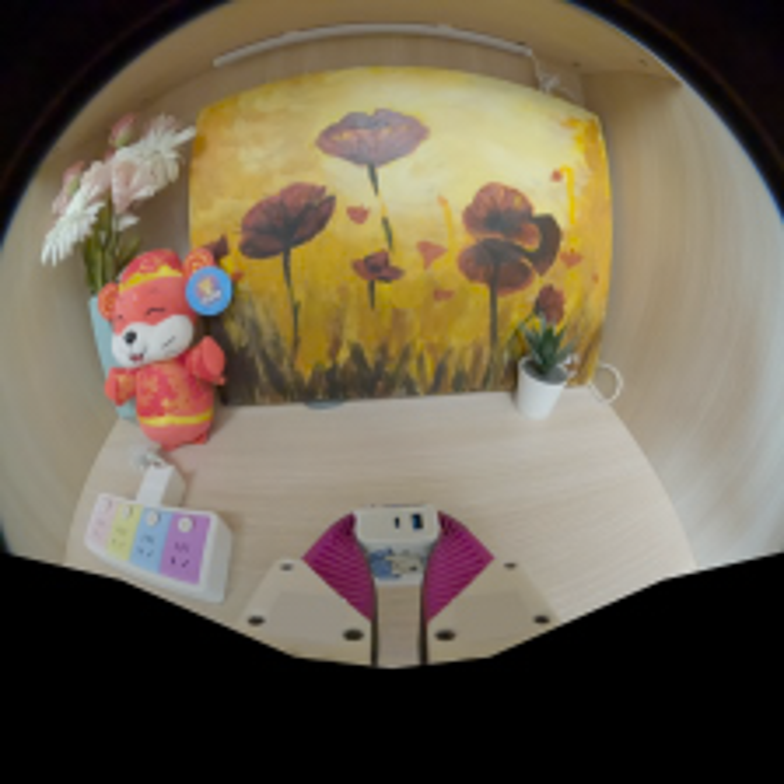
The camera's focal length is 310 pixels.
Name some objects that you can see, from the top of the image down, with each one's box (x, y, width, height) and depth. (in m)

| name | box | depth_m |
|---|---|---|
| yellow flower painting | [189, 66, 423, 340] | 0.269 |
| pink flower | [346, 206, 25, 18] | 0.261 |
| pink flower | [416, 242, 32, 28] | 0.281 |
| red plush toy | [98, 248, 126, 200] | 0.258 |
| pink flower | [560, 248, 24, 22] | 0.284 |
| potted green plant | [514, 287, 60, 133] | 0.312 |

